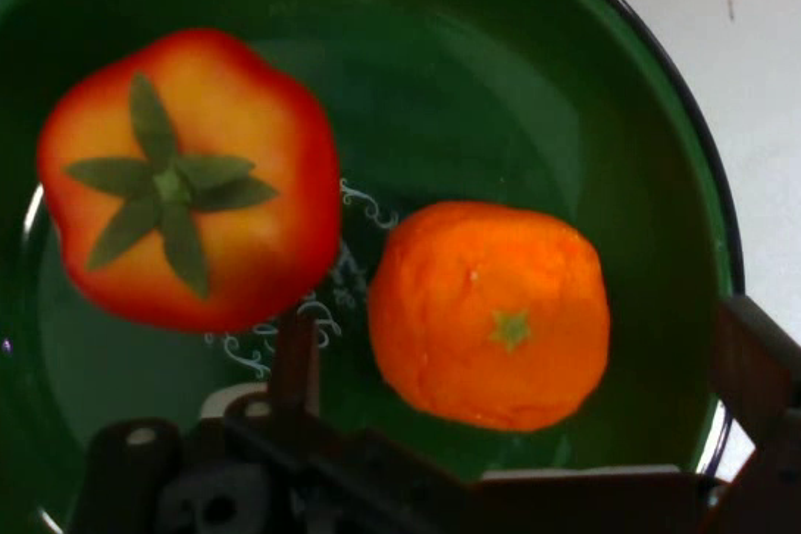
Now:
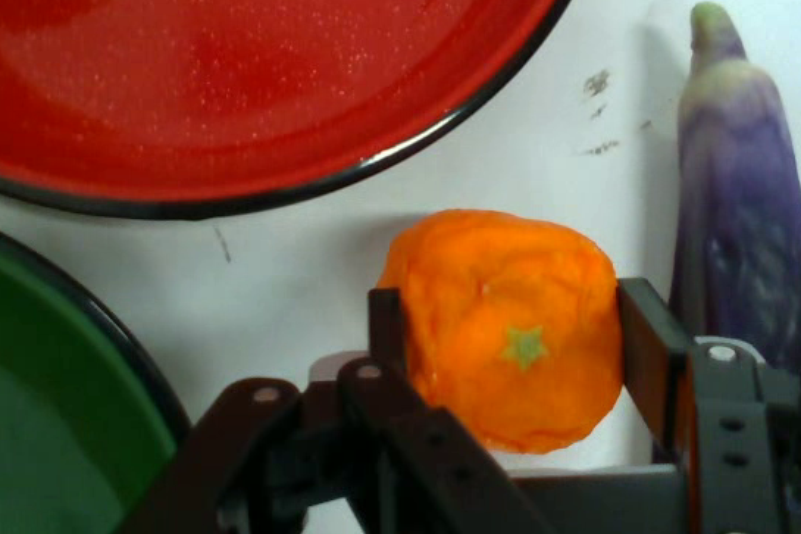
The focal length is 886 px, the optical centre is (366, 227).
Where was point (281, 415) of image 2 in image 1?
on the gripper
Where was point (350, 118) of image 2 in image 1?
out of view
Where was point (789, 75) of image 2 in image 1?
out of view
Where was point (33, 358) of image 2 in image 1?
[560, 73]
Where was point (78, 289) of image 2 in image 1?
[632, 10]
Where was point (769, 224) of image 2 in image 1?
out of view
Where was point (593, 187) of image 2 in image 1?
out of view
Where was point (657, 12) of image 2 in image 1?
out of view
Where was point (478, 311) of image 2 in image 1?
moved
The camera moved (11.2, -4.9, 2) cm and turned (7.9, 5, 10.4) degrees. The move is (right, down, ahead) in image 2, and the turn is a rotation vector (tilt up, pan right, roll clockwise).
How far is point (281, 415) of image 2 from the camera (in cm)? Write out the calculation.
Match in image 1: it moves with the camera, so can't triangulate
Depth by eye ≈ 13.3 cm
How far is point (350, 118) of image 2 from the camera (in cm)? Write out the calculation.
Match in image 1: out of view, so can't triangulate
Depth by eye ≈ 24.8 cm
